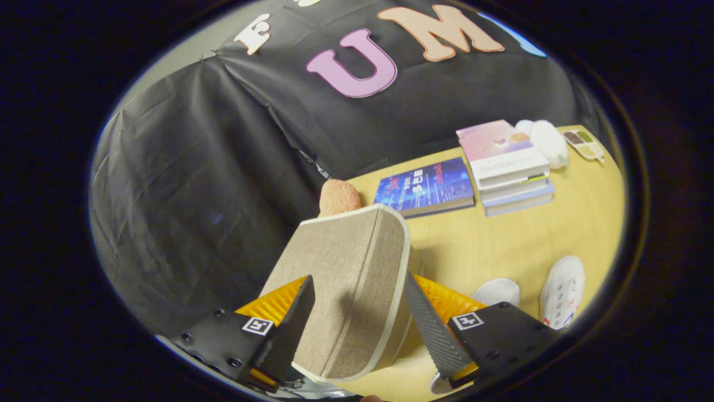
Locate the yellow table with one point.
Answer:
[502,240]

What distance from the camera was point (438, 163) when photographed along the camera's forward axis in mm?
462

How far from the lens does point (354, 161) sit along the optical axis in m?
0.841

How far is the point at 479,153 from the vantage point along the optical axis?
31.1 centimetres

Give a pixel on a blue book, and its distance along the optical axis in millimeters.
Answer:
(427, 187), 415 millimeters

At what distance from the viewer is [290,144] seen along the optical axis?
851 millimetres

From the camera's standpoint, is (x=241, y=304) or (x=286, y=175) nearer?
(x=241, y=304)

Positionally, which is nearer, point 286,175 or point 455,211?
point 455,211

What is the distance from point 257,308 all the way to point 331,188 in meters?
0.513

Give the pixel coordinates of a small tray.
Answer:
(583, 144)

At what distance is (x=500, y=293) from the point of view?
0.170m

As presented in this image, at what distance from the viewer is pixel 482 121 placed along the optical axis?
0.474 m

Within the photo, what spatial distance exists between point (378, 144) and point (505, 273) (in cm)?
68.8

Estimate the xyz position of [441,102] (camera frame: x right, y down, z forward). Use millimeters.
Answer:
(284, -394, 492)

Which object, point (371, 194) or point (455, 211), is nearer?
point (455, 211)

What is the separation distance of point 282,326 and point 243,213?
28.41 inches

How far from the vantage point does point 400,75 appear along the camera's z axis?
46.7cm

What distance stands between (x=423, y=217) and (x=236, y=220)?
0.675 metres

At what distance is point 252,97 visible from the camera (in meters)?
0.682

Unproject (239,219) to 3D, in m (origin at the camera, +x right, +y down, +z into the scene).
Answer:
(-0.476, 0.079, 0.628)
